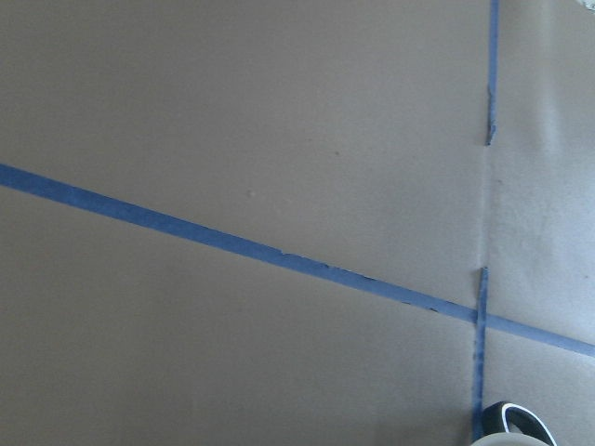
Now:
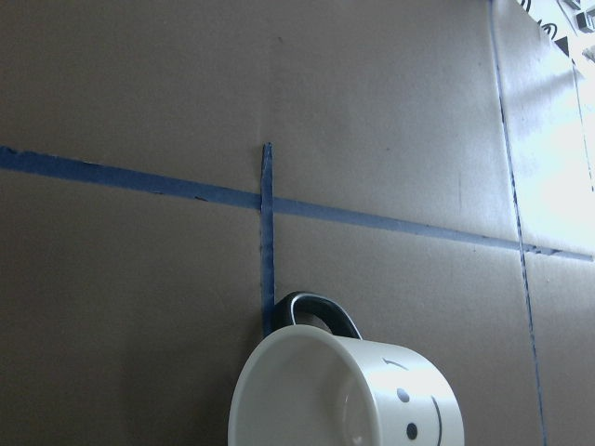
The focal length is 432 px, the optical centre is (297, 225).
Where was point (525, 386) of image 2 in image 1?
out of view
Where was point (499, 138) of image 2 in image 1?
out of view
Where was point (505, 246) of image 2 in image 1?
out of view
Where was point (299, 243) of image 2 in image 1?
[505, 357]
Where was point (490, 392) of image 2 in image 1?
out of view
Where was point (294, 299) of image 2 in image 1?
[503, 408]
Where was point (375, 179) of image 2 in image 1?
[574, 305]
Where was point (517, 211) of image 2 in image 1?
out of view
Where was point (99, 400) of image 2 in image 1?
out of view
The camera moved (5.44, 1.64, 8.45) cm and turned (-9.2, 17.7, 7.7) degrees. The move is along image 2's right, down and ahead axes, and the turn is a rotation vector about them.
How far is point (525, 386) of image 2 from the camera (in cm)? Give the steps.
Match in image 1: out of view, so can't triangulate
Depth by eye ~ 47.9 cm
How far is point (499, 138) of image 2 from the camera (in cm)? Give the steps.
Match in image 1: out of view, so can't triangulate
Depth by eye ~ 54.3 cm
